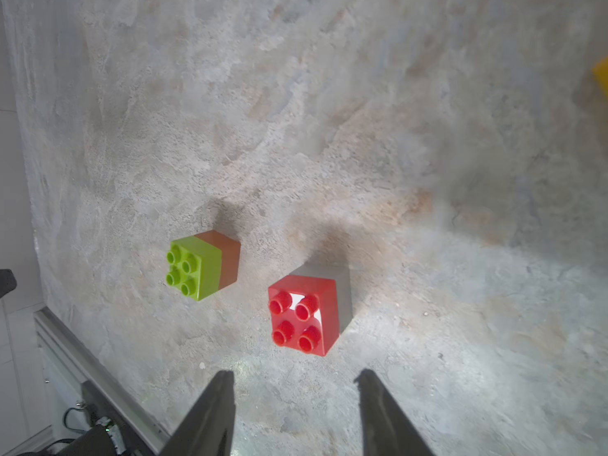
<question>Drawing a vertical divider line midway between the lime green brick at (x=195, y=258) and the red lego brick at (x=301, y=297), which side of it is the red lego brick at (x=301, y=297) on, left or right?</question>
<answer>right</answer>
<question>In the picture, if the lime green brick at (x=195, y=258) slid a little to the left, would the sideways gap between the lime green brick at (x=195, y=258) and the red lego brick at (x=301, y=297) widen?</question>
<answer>yes</answer>
